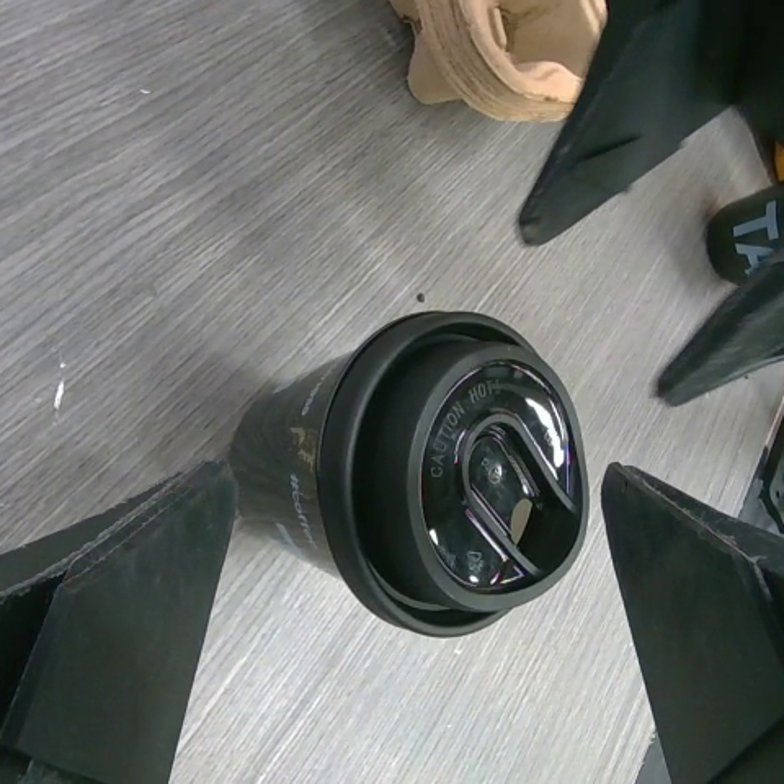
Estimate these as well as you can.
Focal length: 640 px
the glossy black cup z-depth: 15 cm
